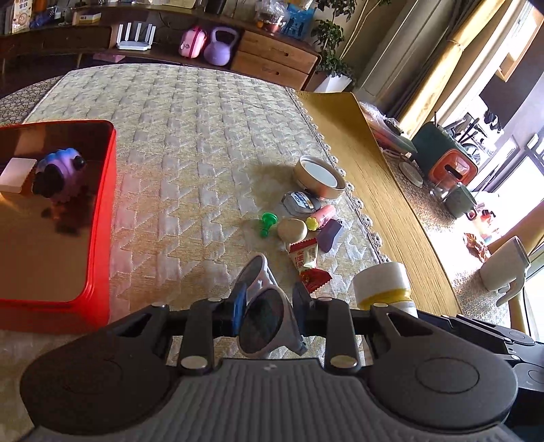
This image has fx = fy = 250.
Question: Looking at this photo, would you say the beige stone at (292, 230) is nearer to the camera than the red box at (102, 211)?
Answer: No

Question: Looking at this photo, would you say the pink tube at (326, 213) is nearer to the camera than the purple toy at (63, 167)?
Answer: No

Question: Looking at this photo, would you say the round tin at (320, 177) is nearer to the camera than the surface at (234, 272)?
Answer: No

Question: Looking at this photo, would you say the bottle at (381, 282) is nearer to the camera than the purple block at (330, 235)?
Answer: Yes

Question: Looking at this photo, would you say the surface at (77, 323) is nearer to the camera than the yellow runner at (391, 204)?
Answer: Yes

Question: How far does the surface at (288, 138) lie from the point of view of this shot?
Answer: About 16.4 inches

